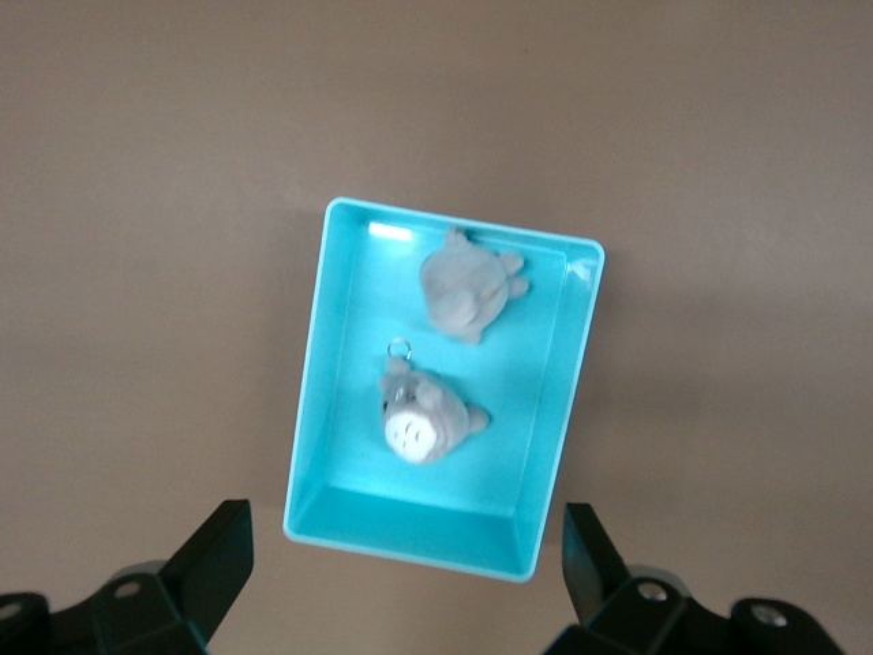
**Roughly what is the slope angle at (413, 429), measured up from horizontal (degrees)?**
18

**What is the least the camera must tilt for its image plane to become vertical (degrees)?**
82

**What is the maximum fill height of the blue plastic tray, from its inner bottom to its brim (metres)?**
0.100

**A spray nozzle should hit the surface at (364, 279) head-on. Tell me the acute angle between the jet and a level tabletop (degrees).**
88

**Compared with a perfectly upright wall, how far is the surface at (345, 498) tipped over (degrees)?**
5

